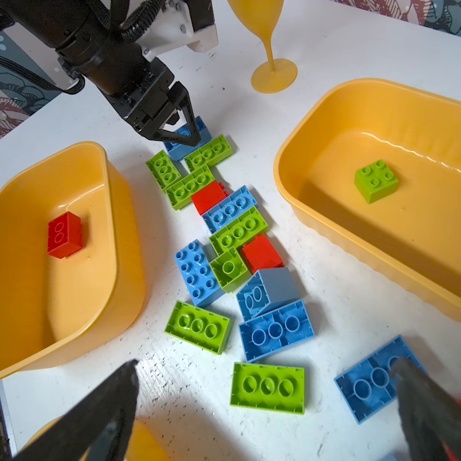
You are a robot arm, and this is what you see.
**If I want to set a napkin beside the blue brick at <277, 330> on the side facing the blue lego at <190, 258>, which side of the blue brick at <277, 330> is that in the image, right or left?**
left

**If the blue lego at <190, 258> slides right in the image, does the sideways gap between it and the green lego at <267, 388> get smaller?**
yes

